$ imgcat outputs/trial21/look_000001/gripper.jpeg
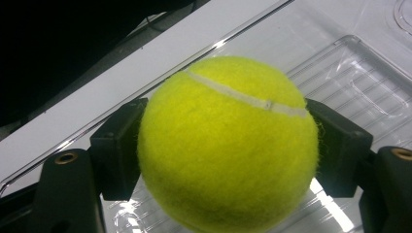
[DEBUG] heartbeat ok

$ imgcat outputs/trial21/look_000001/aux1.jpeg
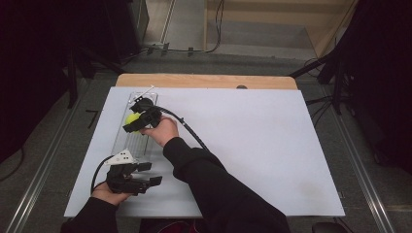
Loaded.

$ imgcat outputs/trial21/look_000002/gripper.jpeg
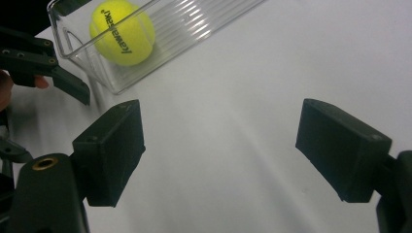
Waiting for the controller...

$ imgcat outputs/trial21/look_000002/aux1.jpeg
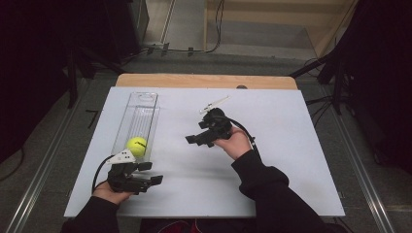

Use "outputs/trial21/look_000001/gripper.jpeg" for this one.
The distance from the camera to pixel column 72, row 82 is 1128 mm.
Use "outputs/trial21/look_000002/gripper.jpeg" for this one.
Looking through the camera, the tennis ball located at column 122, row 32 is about 205 mm away.
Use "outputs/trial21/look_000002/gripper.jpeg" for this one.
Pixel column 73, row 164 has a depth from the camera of 67 mm.
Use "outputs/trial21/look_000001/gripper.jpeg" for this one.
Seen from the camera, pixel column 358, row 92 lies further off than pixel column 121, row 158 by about 86 mm.
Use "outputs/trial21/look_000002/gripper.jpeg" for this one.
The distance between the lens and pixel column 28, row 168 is 64 mm.
